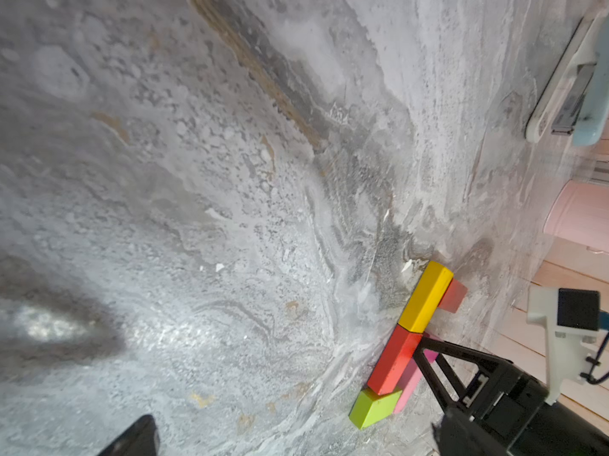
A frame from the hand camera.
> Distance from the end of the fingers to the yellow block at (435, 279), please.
approximately 18.7 cm
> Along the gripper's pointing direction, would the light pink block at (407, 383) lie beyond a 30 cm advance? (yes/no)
no
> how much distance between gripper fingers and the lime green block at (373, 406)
approximately 18.6 cm
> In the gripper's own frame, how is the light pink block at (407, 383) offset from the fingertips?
right by 11.1 cm, down by 15.0 cm and forward by 14.6 cm
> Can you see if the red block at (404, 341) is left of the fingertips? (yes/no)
no
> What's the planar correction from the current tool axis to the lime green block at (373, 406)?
right by 6.6 cm and down by 13.5 cm
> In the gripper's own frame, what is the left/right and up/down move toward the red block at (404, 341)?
right by 9.1 cm and down by 8.2 cm
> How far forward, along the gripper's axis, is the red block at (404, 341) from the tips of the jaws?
approximately 12.9 cm
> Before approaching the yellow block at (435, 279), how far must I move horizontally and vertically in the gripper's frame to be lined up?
right by 11.4 cm and down by 3.3 cm
